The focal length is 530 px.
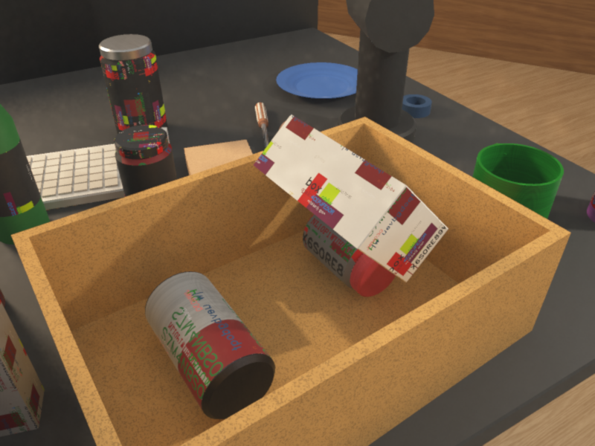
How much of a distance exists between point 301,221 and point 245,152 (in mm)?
167

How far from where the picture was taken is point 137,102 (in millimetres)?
756

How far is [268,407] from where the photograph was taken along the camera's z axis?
30.4 cm

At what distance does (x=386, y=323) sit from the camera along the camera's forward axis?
508 millimetres

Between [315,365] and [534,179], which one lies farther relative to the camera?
[534,179]

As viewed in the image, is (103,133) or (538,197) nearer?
(538,197)

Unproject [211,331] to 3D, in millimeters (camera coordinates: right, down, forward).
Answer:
(-68, 86, 416)

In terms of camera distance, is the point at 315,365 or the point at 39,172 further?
the point at 39,172

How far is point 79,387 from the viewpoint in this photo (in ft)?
1.03

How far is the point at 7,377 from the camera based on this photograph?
38.3 centimetres

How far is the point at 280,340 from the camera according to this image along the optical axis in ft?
1.62

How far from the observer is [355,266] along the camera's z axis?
0.51 metres

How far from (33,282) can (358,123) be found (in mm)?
367

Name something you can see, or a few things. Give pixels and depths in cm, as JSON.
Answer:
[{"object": "box", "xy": [352, 197], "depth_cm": 42.0}, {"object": "plate", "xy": [319, 80], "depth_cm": 98.3}, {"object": "screwdriver", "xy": [262, 121], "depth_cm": 82.7}, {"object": "jar", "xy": [132, 81], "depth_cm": 73.6}]

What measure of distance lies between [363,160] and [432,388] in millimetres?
195

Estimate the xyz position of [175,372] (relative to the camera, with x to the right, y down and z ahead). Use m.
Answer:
(-0.108, 0.132, 0.464)

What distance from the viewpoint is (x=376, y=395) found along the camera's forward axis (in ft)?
1.22

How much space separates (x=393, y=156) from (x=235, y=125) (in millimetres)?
355
